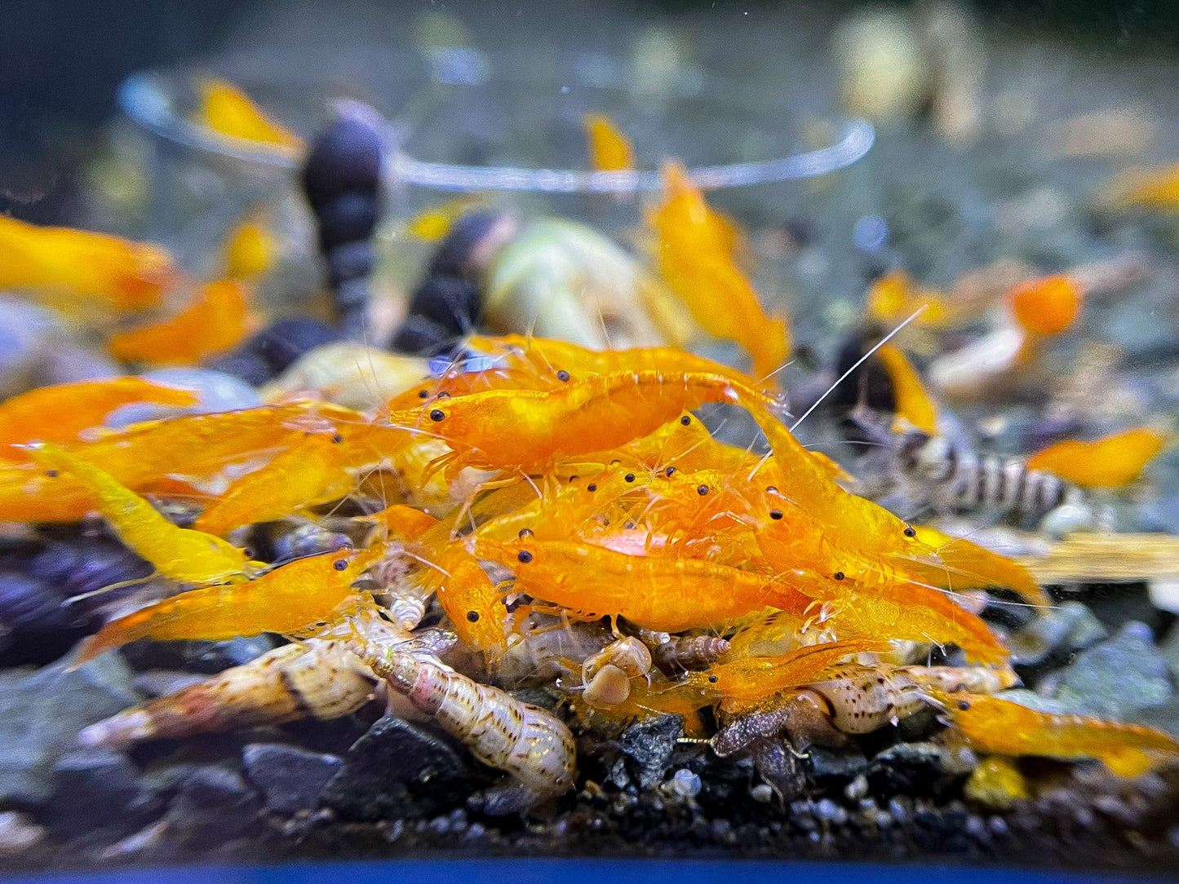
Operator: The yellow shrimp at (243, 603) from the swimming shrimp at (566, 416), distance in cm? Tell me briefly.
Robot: Roughly 1.9 centimetres in a straight line.
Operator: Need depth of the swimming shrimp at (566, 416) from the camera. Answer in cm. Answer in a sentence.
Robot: The swimming shrimp at (566, 416) sits about 4.6 centimetres away.
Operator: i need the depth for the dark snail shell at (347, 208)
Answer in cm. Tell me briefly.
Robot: About 8.9 centimetres from the camera.
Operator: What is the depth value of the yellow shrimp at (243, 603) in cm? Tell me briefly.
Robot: 4.1 centimetres, roughly.
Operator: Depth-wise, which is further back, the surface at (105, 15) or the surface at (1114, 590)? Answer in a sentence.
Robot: The surface at (105, 15) is farther.
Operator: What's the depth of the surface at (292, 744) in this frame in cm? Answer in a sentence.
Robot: I'd estimate 3.8 centimetres.
